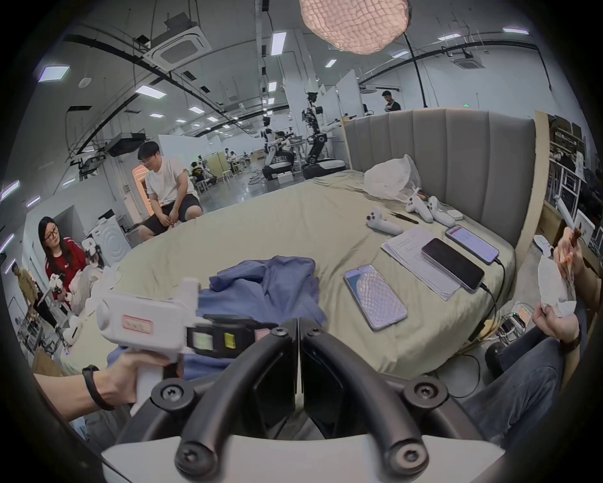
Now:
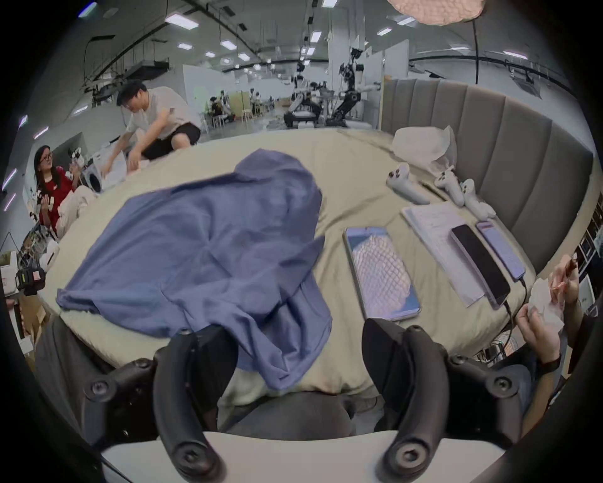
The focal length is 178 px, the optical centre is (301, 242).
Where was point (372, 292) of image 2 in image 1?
[372, 310]
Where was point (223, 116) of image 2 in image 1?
[205, 180]
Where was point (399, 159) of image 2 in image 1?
[372, 198]
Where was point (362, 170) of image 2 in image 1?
[345, 219]
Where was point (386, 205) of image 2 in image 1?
[370, 245]
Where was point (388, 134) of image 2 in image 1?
[359, 172]
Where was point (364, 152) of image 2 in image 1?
[343, 199]
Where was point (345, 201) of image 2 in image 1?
[339, 251]
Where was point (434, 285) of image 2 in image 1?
[416, 293]
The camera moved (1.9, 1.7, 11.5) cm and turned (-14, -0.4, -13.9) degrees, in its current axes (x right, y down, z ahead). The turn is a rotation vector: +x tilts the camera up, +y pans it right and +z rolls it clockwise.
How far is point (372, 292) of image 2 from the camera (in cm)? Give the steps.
Match in image 1: (372, 310)
Lens distortion: too large to triangulate
Depth ≈ 19.5 cm
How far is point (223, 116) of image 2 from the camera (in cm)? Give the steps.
Match in image 1: (205, 180)
Lens distortion: too large to triangulate
Depth ≈ 479.1 cm
